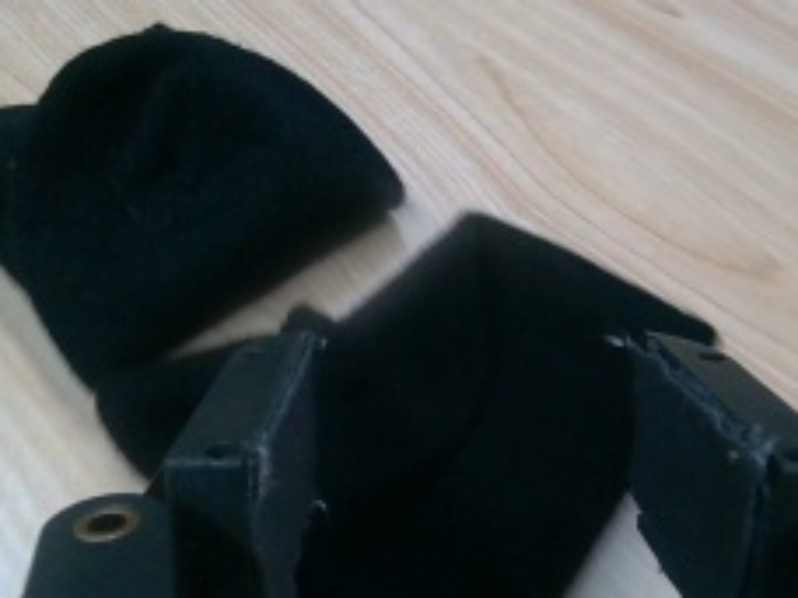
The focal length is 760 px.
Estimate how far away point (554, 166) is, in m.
0.193
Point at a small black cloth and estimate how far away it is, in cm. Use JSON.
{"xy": [155, 194], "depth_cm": 15.4}
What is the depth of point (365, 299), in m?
0.171
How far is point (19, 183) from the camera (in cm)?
15.4
